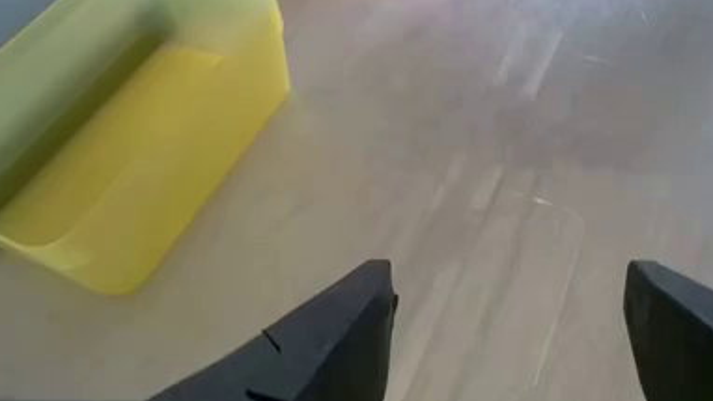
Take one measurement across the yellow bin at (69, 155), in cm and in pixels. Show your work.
Actual span ~ 13.7 cm
Opposite edges: (13, 38), (211, 190)
Span in pixels = sqrt((211 - 13)**2 + (190 - 38)**2) = 250 px
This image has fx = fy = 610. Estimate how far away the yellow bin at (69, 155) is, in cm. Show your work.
Depth = focal length * actual span / span in pixels = 610 * 13.7 / 250 = 33.4 cm
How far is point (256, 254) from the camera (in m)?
0.317
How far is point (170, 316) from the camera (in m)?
0.301
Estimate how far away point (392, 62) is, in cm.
39.3
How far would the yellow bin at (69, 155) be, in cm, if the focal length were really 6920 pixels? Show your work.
Depth = focal length * actual span / span in pixels = 6920 * 13.7 / 250 = 379.2 cm
